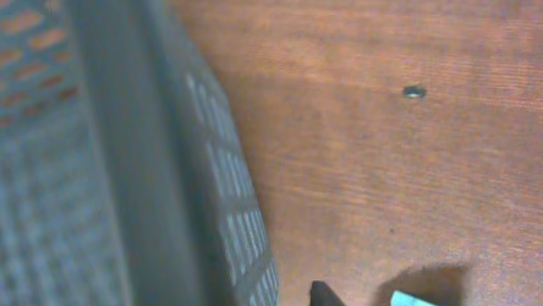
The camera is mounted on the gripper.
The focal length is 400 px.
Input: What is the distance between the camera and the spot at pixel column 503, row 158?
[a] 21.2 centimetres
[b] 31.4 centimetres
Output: [b] 31.4 centimetres
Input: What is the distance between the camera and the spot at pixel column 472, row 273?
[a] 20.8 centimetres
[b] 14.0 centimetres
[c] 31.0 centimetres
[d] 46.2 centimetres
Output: [c] 31.0 centimetres
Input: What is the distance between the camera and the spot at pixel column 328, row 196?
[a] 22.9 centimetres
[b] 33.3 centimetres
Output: [b] 33.3 centimetres
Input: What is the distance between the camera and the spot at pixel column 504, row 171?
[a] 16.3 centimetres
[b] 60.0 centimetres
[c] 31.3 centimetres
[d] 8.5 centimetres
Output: [c] 31.3 centimetres
